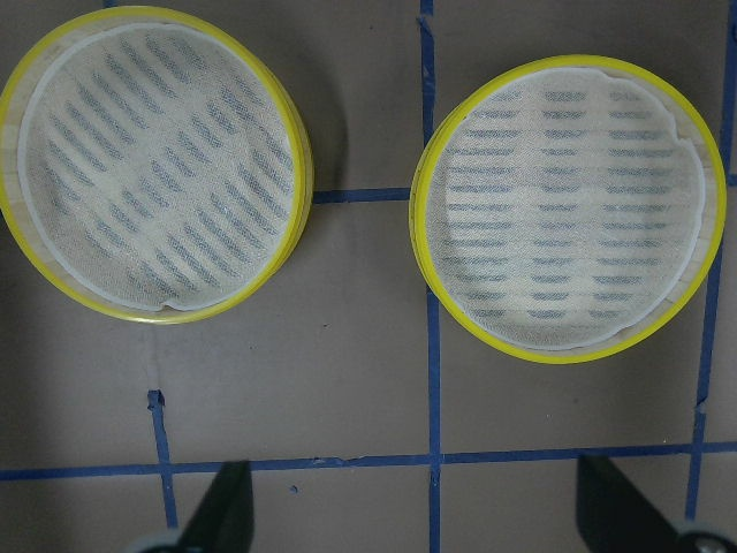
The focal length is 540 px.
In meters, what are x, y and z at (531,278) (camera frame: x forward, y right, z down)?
(0.425, 0.127, 0.001)

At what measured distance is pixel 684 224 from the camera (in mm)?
409

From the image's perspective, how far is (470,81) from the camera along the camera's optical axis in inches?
16.55

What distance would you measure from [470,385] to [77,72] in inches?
15.59

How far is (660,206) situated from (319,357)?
0.30 m

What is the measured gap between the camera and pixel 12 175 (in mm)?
386

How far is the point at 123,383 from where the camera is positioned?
18.49 inches

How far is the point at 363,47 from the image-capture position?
414 millimetres

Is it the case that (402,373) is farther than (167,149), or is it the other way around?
(402,373)

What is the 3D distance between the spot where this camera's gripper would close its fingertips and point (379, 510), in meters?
0.37

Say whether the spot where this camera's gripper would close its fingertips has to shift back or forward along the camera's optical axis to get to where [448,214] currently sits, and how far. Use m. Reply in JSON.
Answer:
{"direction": "forward", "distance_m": 0.252}

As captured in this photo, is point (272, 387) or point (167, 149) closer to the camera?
point (167, 149)

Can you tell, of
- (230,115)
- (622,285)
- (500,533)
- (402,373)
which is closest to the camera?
(230,115)

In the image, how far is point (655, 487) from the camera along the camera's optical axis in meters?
0.49

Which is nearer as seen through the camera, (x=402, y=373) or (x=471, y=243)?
(x=471, y=243)

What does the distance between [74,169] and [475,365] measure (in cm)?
35.9

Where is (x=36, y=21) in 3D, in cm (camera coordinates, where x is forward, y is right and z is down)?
(40.9, -25.8, -19.7)

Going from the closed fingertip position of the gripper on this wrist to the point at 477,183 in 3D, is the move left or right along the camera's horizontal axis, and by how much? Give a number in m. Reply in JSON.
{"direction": "right", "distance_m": 0.069}

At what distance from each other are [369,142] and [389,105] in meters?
0.03

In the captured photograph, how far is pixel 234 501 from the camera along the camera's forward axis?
5.03 inches

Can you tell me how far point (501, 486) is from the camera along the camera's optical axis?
19.27 inches

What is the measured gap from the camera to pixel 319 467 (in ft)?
1.59

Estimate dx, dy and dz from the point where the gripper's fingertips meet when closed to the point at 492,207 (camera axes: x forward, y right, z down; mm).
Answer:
(253, 82, -111)

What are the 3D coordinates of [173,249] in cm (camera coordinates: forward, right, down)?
(41.8, -15.4, -2.1)

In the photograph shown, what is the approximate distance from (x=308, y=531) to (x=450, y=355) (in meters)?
0.21

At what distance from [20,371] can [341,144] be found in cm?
34.3

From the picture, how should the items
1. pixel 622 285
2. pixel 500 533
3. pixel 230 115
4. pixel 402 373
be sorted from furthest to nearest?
pixel 500 533 → pixel 402 373 → pixel 622 285 → pixel 230 115
